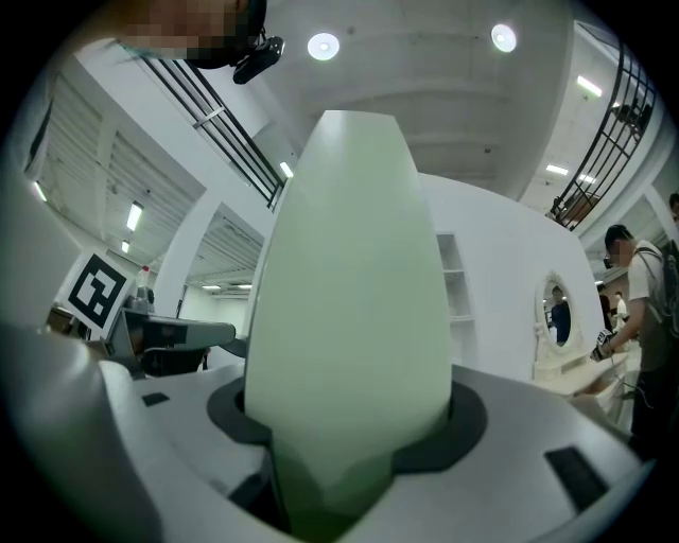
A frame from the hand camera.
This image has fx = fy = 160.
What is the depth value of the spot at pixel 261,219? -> about 2032 mm
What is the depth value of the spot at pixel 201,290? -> about 4549 mm
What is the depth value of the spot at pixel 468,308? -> about 836 mm
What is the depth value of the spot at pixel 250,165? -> about 2160 mm
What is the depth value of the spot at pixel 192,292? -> about 4260 mm
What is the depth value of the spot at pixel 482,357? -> about 735 mm
